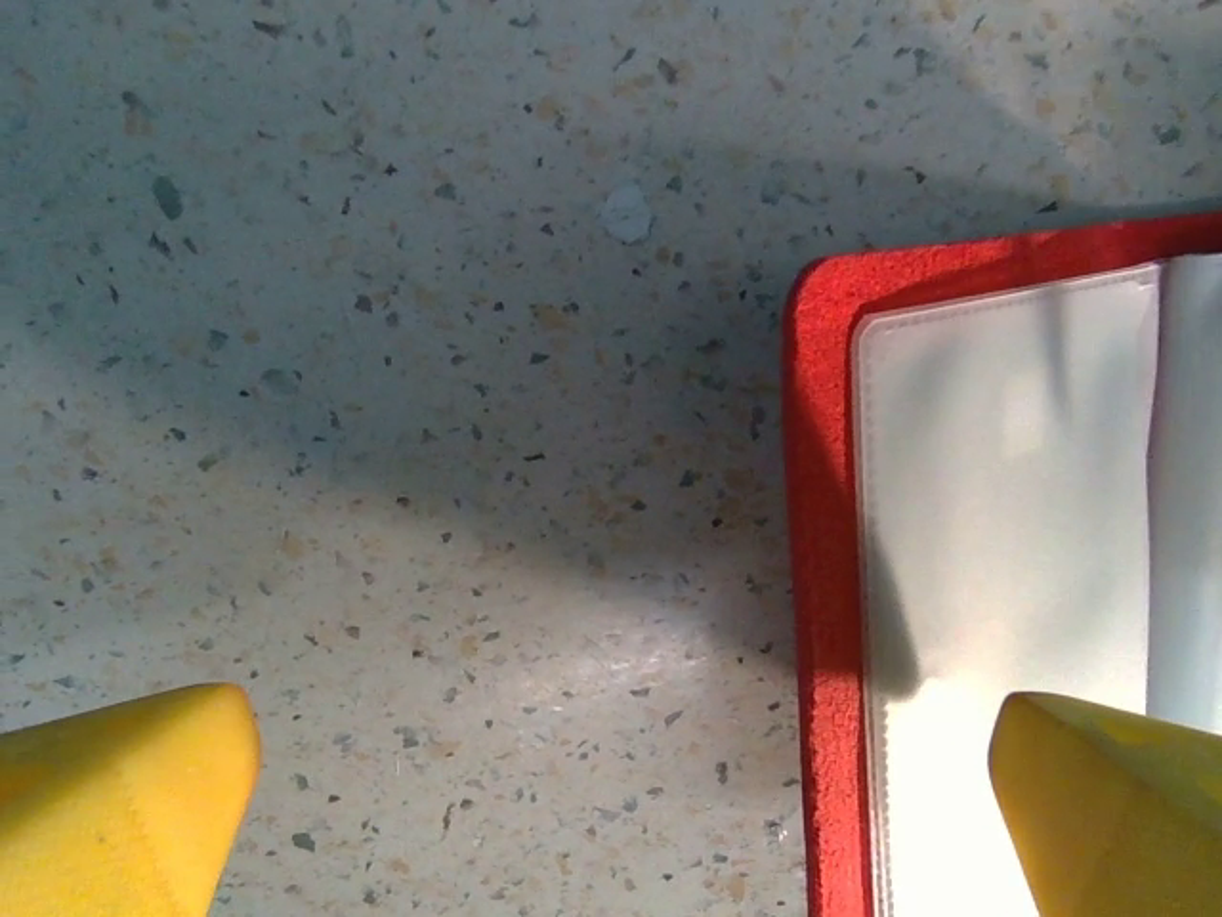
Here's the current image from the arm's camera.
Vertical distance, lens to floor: 11.2 cm
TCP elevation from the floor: 2.9 cm
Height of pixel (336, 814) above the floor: 0.0 cm
